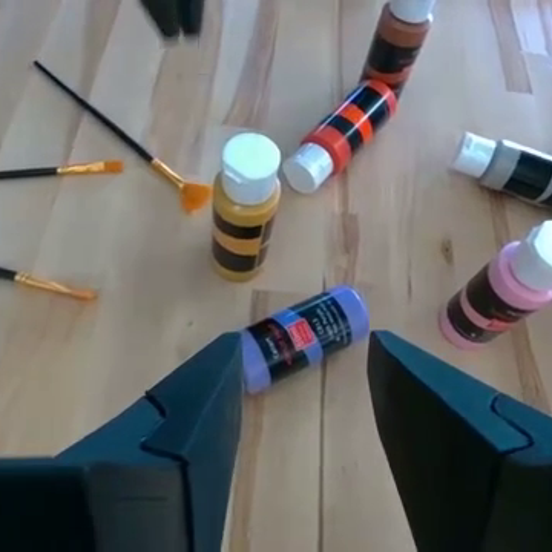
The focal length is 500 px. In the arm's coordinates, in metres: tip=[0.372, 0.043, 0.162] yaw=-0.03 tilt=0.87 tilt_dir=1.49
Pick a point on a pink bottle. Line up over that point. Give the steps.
Pink bottle: pixel (519, 282)
Where the gripper would land: (269, 469)
Offset right in the picture ≈ 0.115 m
Offset up in the picture ≈ 0.074 m
Picture right, in the arm's axes = (cos(yaw), sin(yaw)) = (cos(-0.03), sin(-0.03)) = (1.000, -0.030)
Picture up, in the arm's axes = (-sin(yaw), cos(yaw)) = (0.030, 1.000)
Move = offset right * picture right + offset up * picture up = 0.115 * (1.000, -0.030) + 0.074 * (0.030, 1.000) = (0.117, 0.071) m
Goal = tip + move = (0.372, 0.043) + (0.117, 0.071) = (0.489, 0.114) m
Length of the move = sqrt(0.117^2 + 0.071^2) = 0.137 m
Lined up already (within 0.02 m)? 0.137 >= 0.02, so no
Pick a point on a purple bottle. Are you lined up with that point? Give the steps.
Purple bottle: pixel (287, 342)
Where the gripper would land: (269, 469)
Offset right in the picture ≈ 0.007 m
Offset up in the picture ≈ 0.057 m
Picture right, in the arm's axes = (cos(yaw), sin(yaw)) = (cos(-0.03), sin(-0.03)) = (1.000, -0.030)
Picture up, in the arm's axes = (-sin(yaw), cos(yaw)) = (0.030, 1.000)
Move = offset right * picture right + offset up * picture up = 0.007 * (1.000, -0.030) + 0.057 * (0.030, 1.000) = (0.009, 0.057) m
Goal = tip + move = (0.372, 0.043) + (0.009, 0.057) = (0.381, 0.100) m
Length of the move = sqrt(0.009^2 + 0.057^2) = 0.058 m
Lined up (within 0.02 m)? 0.058 >= 0.02, so no
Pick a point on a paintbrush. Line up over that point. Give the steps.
Paintbrush: pixel (195, 192)
Where the gripper would land: (269, 469)
Offset right in the picture ≈ -0.050 m
Offset up in the picture ≈ 0.172 m
Picture right, in the arm's axes = (cos(yaw), sin(yaw)) = (cos(-0.03), sin(-0.03)) = (1.000, -0.030)
Picture up, in the arm's axes = (-sin(yaw), cos(yaw)) = (0.030, 1.000)
Move = offset right * picture right + offset up * picture up = -0.050 * (1.000, -0.030) + 0.172 * (0.030, 1.000) = (-0.045, 0.173) m
Goal = tip + move = (0.372, 0.043) + (-0.045, 0.173) = (0.327, 0.216) m
Length of the move = sqrt((-0.045)^2 + 0.173^2) = 0.179 m
Lined up already (within 0.02 m)? 0.179 >= 0.02, so no
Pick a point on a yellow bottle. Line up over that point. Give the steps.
Yellow bottle: pixel (246, 184)
Where the gripper would land: (269, 469)
Offset right in the picture ≈ -0.017 m
Offset up in the picture ≈ 0.109 m
Picture right, in the arm's axes = (cos(yaw), sin(yaw)) = (cos(-0.03), sin(-0.03)) = (1.000, -0.030)
Picture up, in the arm's axes = (-sin(yaw), cos(yaw)) = (0.030, 1.000)
Move = offset right * picture right + offset up * picture up = -0.017 * (1.000, -0.030) + 0.109 * (0.030, 1.000) = (-0.014, 0.110) m
Goal = tip + move = (0.372, 0.043) + (-0.014, 0.110) = (0.358, 0.153) m
Length of the move = sqrt((-0.014)^2 + 0.110^2) = 0.111 m
Lined up already (within 0.02 m)? 0.111 >= 0.02, so no
